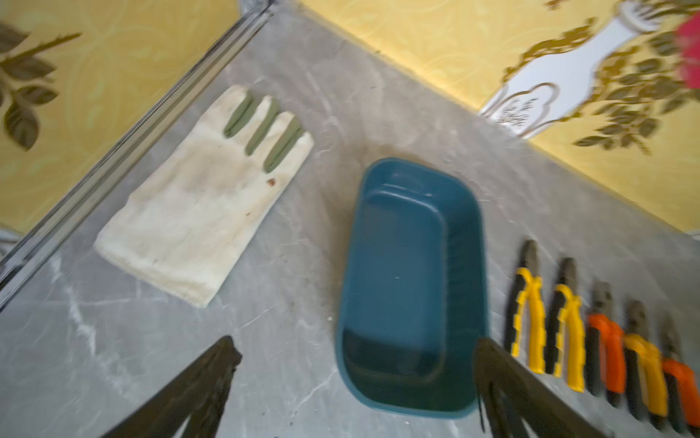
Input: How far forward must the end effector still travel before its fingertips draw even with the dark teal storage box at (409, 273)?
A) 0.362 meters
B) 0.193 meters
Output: B
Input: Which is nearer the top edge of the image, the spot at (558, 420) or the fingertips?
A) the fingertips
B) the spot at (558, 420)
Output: A
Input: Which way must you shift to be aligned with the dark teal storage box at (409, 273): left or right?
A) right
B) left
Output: A
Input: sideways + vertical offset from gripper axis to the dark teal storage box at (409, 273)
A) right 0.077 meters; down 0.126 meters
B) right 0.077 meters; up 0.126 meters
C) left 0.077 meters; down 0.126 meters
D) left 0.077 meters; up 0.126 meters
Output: A
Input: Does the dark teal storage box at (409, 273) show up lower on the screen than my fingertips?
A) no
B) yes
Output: A
